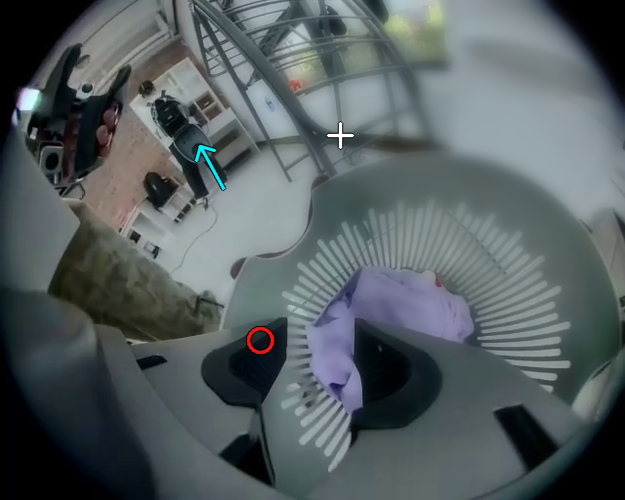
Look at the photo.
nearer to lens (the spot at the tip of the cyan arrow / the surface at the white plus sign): the surface at the white plus sign
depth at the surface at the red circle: 7 centimeters
